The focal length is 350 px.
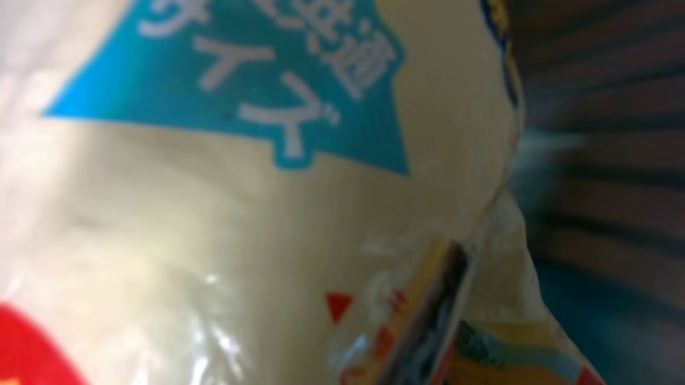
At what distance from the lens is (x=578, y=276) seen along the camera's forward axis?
0.226 meters

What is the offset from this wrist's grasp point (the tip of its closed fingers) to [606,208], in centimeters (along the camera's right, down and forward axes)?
(16.5, -2.4, 12.1)

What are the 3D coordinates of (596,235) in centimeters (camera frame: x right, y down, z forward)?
(16.1, 2.7, 22.0)

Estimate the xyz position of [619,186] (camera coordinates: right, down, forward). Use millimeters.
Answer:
(168, -4, 211)

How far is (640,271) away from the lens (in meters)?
0.198

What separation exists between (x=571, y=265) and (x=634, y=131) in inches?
3.64

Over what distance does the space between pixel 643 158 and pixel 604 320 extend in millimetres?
99

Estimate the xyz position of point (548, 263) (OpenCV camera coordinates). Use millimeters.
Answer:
(144, 50, 245)

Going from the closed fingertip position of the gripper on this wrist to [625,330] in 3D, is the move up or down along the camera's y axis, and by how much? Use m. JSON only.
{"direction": "down", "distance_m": 0.047}

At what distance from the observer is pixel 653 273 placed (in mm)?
192

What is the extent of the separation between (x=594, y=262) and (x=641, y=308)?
34 mm

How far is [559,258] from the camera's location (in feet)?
0.786

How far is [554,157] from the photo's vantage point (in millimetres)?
250

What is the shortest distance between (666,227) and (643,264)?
0.079 ft

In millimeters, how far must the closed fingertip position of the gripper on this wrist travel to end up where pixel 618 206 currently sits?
205

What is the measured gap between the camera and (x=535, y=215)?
0.851 ft

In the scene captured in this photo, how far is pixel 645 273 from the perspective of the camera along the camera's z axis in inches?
7.67

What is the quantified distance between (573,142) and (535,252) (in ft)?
0.271

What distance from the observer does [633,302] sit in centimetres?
19.9

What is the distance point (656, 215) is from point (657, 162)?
0.099 feet

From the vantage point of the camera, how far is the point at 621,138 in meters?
0.212
